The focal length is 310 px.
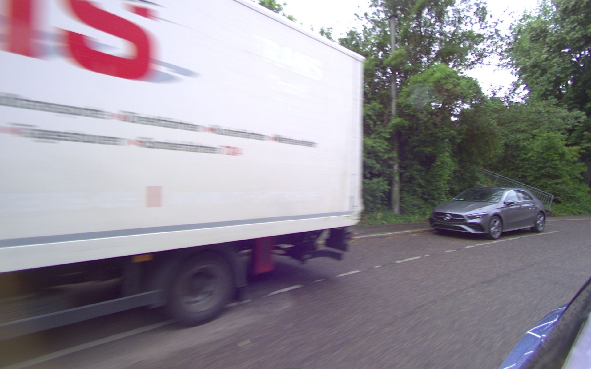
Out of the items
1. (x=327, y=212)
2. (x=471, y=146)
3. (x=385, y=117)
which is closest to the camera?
(x=327, y=212)

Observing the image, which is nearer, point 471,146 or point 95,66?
point 95,66

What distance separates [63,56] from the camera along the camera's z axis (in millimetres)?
2232

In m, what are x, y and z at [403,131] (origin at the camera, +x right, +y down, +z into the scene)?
(5.40, -2.31, 14.71)

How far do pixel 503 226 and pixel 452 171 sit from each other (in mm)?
5590

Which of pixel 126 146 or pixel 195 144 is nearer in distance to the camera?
pixel 126 146

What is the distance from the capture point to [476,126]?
13.4 meters

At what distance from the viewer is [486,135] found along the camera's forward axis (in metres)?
14.0

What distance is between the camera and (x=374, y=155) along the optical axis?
1180 cm

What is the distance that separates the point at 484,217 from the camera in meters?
8.32

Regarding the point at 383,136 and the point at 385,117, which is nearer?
the point at 383,136

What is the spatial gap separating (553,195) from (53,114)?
22.7m

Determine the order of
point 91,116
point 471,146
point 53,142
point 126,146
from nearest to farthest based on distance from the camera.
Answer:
point 53,142, point 91,116, point 126,146, point 471,146

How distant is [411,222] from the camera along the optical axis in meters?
11.4

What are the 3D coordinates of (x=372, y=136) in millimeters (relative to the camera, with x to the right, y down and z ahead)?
(3208, -1692, 12133)

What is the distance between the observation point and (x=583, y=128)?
739 inches

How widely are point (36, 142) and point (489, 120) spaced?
14.6 metres

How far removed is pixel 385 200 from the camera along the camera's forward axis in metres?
14.2

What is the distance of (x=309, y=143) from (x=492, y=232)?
725 centimetres

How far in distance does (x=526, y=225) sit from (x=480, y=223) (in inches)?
85.5

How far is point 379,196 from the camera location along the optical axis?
1219 centimetres

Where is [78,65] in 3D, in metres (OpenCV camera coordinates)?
(-1.60, -0.84, 2.29)

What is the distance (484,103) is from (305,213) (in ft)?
37.4
